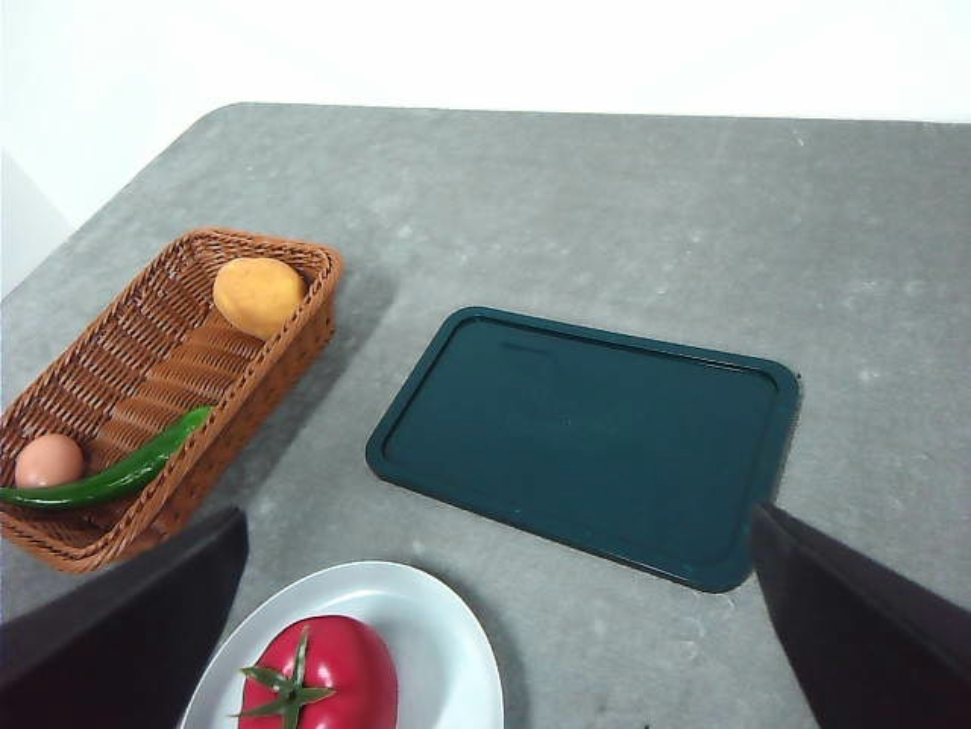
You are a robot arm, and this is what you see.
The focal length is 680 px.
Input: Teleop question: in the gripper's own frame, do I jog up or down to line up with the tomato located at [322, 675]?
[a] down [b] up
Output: [a]
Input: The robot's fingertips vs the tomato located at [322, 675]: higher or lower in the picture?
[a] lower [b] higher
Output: [b]
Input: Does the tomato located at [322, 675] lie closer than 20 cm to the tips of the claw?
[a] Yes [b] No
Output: [b]
